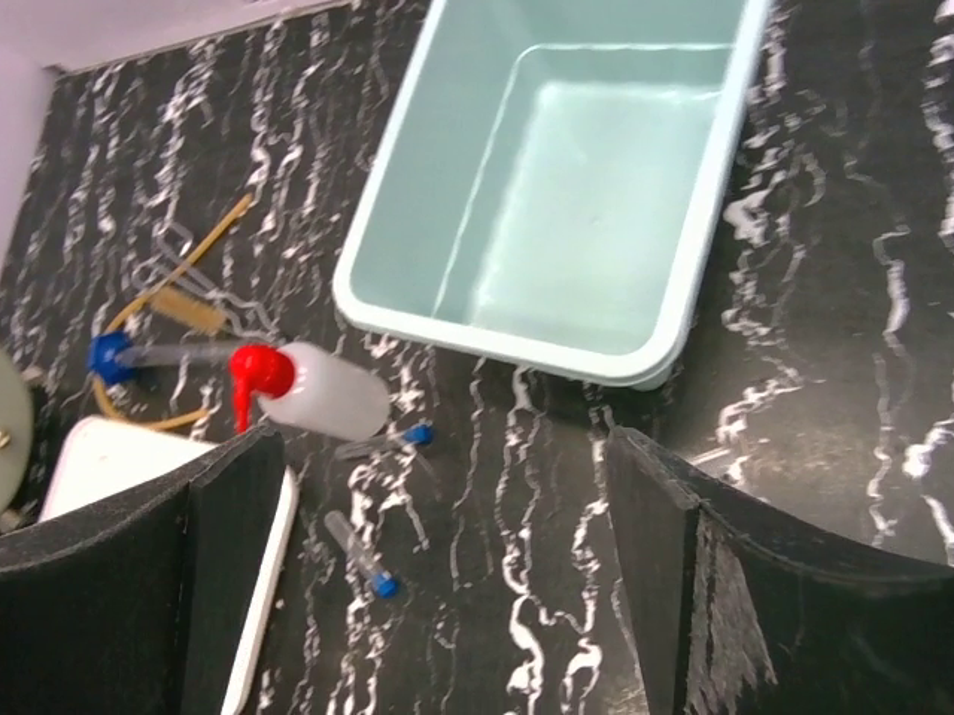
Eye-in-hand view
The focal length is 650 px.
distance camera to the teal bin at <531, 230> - 20.6 in
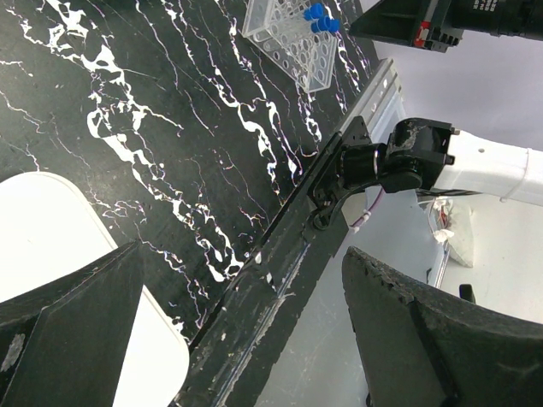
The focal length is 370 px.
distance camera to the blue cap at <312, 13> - 14.6 in
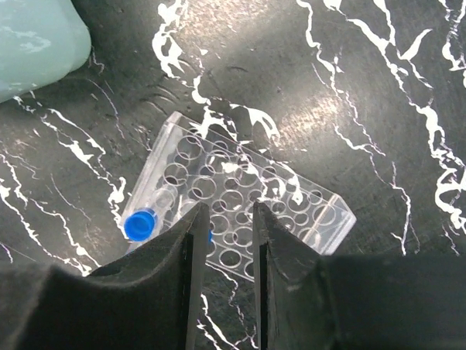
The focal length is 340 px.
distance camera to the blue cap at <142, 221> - 6.2 in
